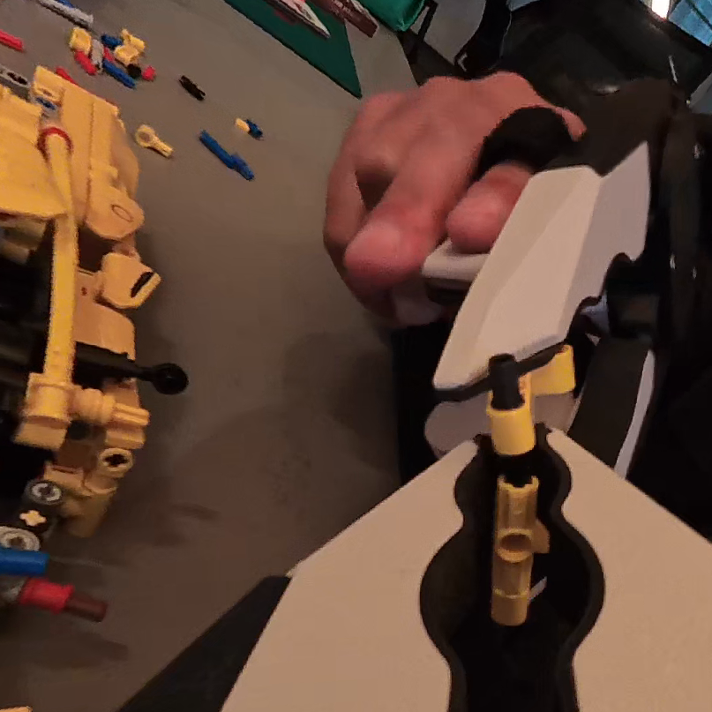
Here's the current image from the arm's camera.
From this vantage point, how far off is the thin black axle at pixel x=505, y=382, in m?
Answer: 0.12 metres.
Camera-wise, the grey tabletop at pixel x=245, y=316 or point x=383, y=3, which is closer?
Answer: The grey tabletop at pixel x=245, y=316.
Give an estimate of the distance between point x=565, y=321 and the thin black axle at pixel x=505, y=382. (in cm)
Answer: 3 centimetres.
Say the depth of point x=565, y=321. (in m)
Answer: 0.14 metres.
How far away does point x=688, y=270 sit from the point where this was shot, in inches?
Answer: 9 inches.
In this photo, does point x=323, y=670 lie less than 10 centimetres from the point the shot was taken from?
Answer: Yes.
